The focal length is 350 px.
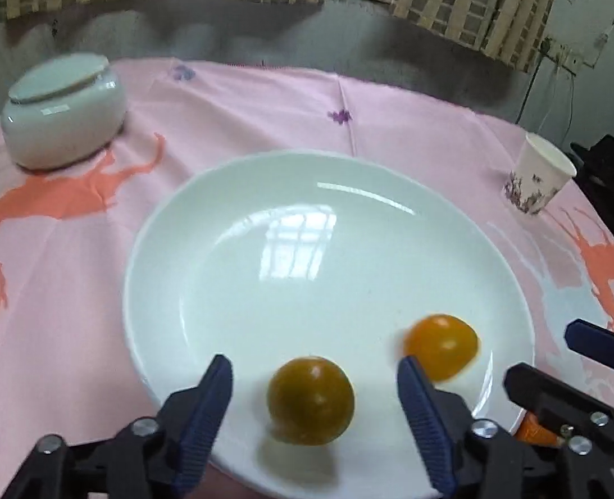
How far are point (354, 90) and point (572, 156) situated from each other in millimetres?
1187

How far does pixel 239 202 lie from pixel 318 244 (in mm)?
65

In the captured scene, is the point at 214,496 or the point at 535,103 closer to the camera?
the point at 214,496

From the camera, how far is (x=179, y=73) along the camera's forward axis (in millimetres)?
406

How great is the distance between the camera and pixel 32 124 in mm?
219

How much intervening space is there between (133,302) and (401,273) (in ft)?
0.586

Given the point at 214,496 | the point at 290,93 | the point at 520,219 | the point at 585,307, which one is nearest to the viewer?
the point at 214,496

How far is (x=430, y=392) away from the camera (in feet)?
0.296

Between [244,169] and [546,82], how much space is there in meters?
1.204

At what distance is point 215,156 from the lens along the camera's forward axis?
11.76 inches

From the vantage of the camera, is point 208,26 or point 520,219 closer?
point 520,219

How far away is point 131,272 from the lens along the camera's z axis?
167 mm

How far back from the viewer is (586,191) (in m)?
0.956

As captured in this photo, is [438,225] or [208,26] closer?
[438,225]

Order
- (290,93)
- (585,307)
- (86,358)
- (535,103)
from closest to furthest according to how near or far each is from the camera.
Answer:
(86,358), (585,307), (290,93), (535,103)

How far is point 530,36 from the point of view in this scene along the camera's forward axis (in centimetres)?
67.5

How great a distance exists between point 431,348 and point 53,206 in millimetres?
295

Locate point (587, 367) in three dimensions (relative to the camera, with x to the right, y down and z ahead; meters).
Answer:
(0.244, 0.098, 0.212)

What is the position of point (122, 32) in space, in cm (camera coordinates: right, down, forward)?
(-50.7, -60.7, 71.6)

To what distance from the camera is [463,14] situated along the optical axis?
64.3cm

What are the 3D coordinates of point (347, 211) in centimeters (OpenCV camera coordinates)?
(3.2, -3.1, 27.2)

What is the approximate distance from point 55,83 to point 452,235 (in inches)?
14.54

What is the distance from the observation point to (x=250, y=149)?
314 mm
